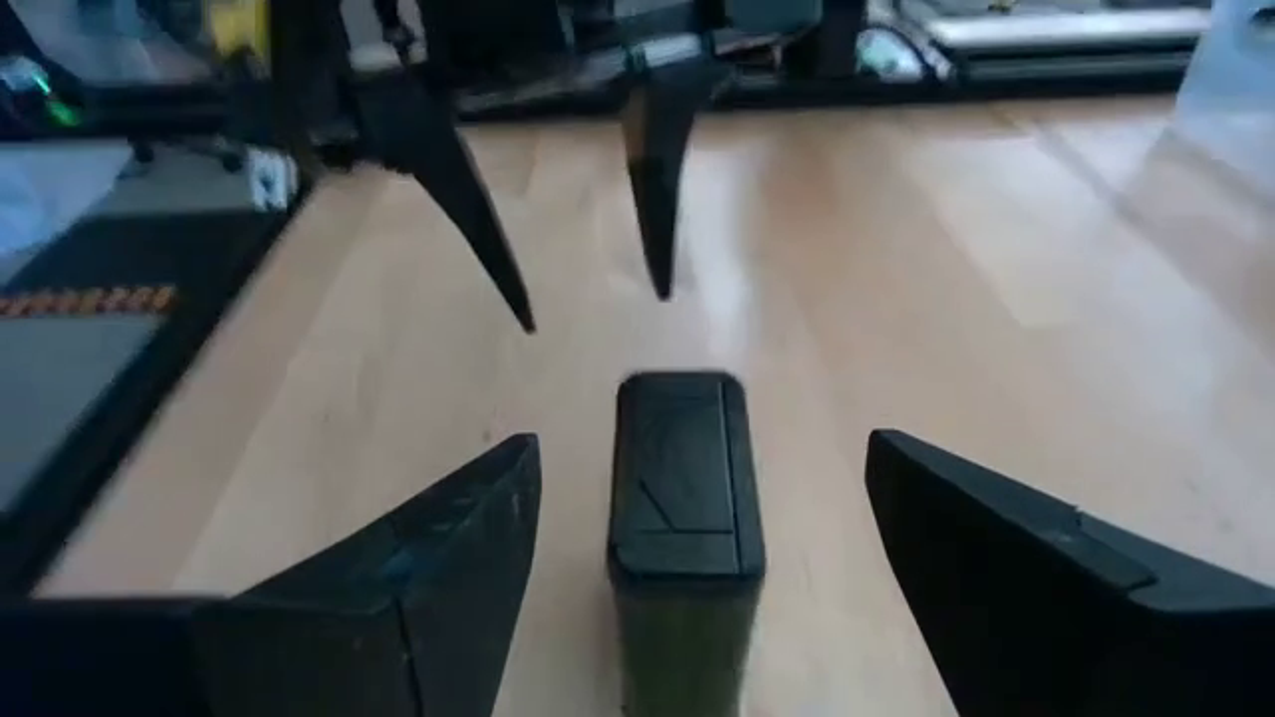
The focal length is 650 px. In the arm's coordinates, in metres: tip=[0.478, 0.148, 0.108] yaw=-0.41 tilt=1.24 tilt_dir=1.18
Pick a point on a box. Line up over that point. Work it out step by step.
Box: pixel (686, 496)
Spot straight below the gripper: (697, 527)
Offset right in the picture ≈ -0.002 m
Offset up in the picture ≈ 0.007 m
Picture right, in the arm's axes = (cos(yaw), sin(yaw)) = (cos(-0.41), sin(-0.41)) = (0.917, -0.399)
Picture up, in the arm's axes = (-sin(yaw), cos(yaw)) = (0.399, 0.917)
Move = offset right × picture right + offset up × picture up = -0.002 × (0.917, -0.399) + 0.007 × (0.399, 0.917) = (0.001, 0.007) m
New position = tip + move = (0.478, 0.148) + (0.001, 0.007) = (0.479, 0.155) m
Length of the move = √(0.001² + 0.007²) = 0.007 m
Lined up to begin with (within 0.02 m)? 0.007 < 0.02, so yes
